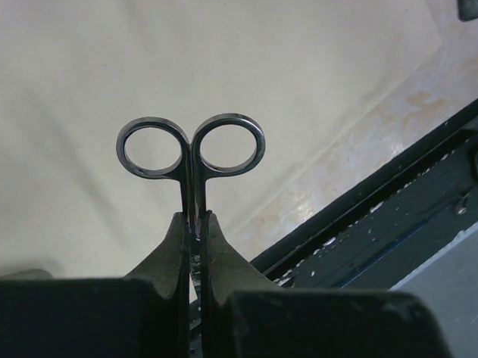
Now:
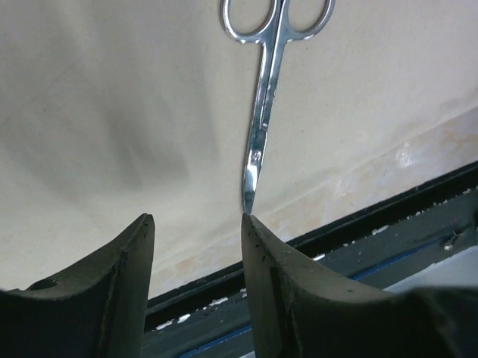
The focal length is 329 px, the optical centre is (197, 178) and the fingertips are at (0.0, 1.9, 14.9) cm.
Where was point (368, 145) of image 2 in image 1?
[316, 141]
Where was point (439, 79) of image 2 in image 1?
[345, 84]
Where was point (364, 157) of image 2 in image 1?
[318, 150]
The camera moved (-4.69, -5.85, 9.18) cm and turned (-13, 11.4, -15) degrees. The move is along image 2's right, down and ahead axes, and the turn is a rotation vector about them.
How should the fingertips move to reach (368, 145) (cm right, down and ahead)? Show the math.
Same point in image 1: (316, 141)
Lens distortion: small
With the camera's turn undone = (316, 141) rotated by (13, -11.4, 15) degrees = (265, 91)
Shift in x = 265 - 368 = -103 px
Pixels from centre = 265 - 197 = 68 px
Depth = (focal length · move right - pixels from centre · move ahead) / shift = (329 · (-4.69) - 68 · 9.18) / (-103) = (-1543.01 - 624.24) / (-103) = -2167.25 / (-103) = 21.0 cm
Right of the camera ≈ 11.1 cm
Down from the camera ≈ -2.1 cm
From the fingertips = (right, down, depth) - fingertips = (11.1, -2.1, 21.0) - (0.0, 1.9, 14.9) = (11.1, -4.0, 6.1) cm
Between the fingers? no
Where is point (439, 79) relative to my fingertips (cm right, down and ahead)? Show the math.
Same point in image 1: (345, 84)
Lens distortion: small
With the camera's turn undone = (345, 84) rotated by (13, -11.4, 15) degrees = (309, 43)
Shift in x = 309 - 439 = -130 px
Pixels from centre = 309 - 197 = 112 px
Depth = (focal length · move right - pixels from centre · move ahead) / shift = (329 · (-4.69) - 112 · 9.18) / (-130) = (-1543.01 - 1028.16) / (-130) = -2571.17 / (-130) = 19.8 cm
Right of the camera ≈ 14.8 cm
Down from the camera ≈ -6.1 cm
From the fingertips = (right, down, depth) - fingertips = (14.8, -6.1, 19.8) - (0.0, 1.9, 14.9) = (14.8, -8.0, 4.9) cm
Between the fingers? no
